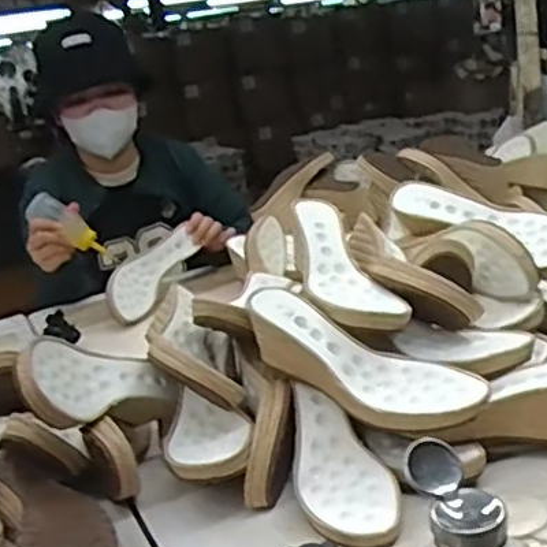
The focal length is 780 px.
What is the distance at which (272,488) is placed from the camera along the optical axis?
0.691 meters

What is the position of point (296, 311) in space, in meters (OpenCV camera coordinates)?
(0.021, 0.035, 0.722)

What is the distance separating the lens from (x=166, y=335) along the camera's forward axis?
768mm

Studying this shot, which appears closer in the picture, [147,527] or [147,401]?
[147,527]

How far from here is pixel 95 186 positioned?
157.3 centimetres

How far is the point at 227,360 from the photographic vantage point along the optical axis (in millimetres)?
814

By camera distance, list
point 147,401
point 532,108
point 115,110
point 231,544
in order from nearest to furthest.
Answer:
1. point 231,544
2. point 147,401
3. point 115,110
4. point 532,108

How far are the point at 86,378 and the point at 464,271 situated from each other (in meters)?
0.409

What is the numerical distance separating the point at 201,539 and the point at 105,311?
0.707 m

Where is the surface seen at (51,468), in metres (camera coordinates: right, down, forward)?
(-0.213, 0.187, 0.746)

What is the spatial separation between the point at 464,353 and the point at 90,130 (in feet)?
3.237

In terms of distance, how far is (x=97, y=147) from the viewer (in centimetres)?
150.4

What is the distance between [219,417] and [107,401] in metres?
0.108

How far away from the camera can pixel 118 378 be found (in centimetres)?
76.0

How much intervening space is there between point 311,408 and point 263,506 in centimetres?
10.1

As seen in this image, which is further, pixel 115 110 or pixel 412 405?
pixel 115 110

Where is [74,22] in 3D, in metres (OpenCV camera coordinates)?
(-0.364, -0.458, 1.457)

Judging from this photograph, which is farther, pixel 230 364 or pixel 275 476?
pixel 230 364

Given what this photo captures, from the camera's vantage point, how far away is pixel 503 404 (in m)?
0.659

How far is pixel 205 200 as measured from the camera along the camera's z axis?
169.3 centimetres

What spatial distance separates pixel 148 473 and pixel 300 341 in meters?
0.227

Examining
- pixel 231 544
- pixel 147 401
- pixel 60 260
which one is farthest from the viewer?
pixel 60 260

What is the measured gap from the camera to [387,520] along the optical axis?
2.022 ft
